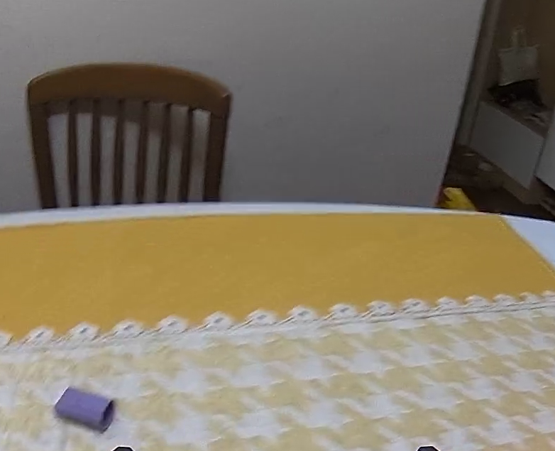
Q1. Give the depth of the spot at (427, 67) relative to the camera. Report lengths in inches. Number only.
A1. 51.0

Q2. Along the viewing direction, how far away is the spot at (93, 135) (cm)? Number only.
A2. 111.4

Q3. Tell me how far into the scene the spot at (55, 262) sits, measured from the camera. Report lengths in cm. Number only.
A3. 45.7

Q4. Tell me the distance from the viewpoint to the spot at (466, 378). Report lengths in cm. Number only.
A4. 38.6

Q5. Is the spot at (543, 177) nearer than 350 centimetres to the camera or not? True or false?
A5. true

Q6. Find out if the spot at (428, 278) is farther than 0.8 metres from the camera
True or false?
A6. false

